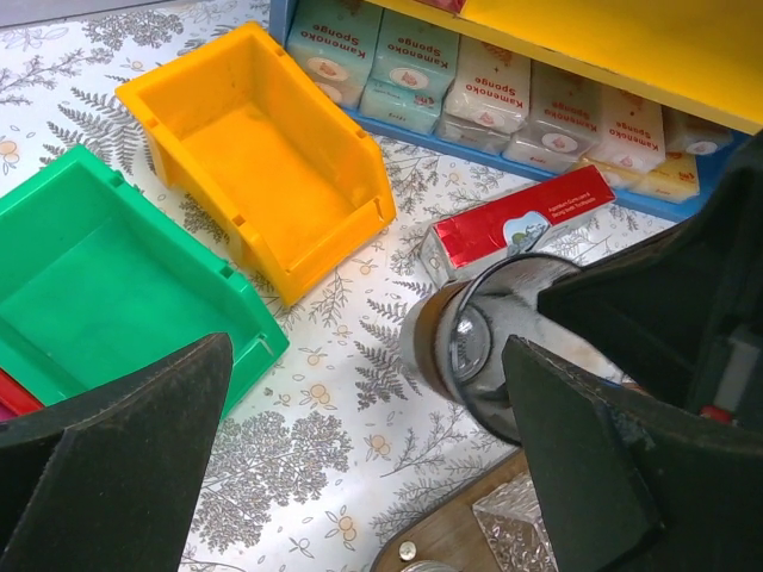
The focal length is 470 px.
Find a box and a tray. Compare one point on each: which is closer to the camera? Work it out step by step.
Box: pixel (461, 244), depth ≈ 37.4 cm
Tray: pixel (110, 288), depth ≈ 33.7 cm
Compare the depths: 33.7 < 37.4
Answer: tray
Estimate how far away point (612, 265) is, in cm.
17.9
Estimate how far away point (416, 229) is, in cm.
42.1
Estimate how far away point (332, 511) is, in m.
0.333
